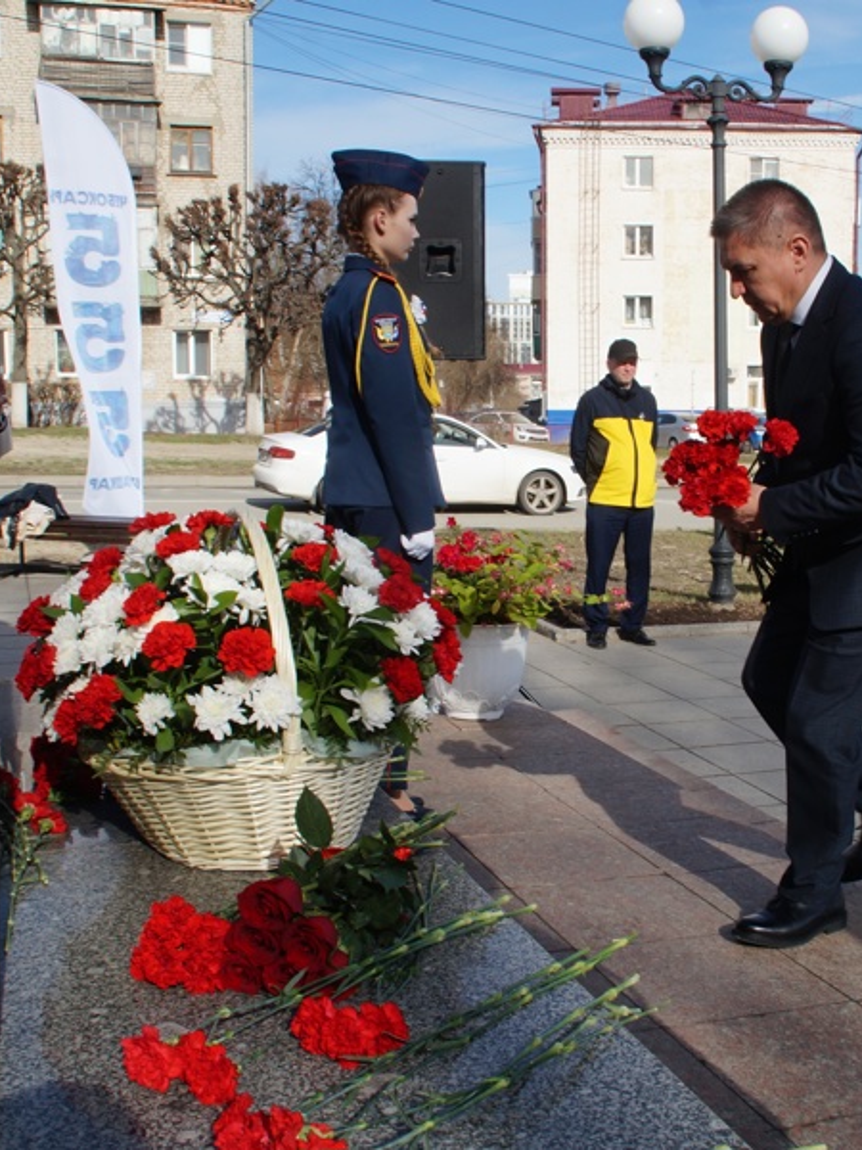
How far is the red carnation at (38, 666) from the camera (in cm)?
382.2
